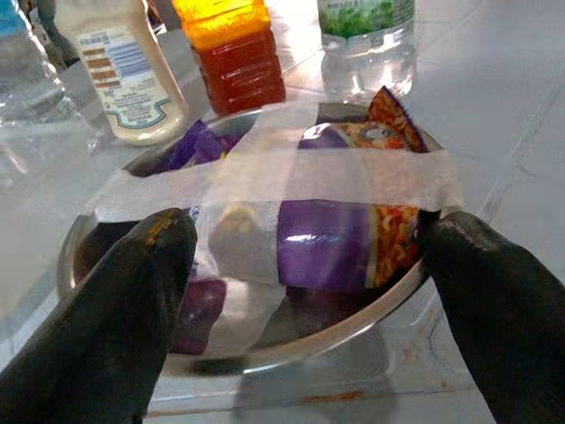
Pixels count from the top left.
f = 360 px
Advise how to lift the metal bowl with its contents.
Grip opposite sides and keep it level.
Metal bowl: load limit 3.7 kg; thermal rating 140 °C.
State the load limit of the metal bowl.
3.7 kg
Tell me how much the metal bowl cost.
Can't tell from the photo.
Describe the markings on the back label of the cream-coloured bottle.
The label has a barcode and blocks of small printed text.
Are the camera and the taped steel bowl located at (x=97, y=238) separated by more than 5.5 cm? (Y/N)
Y
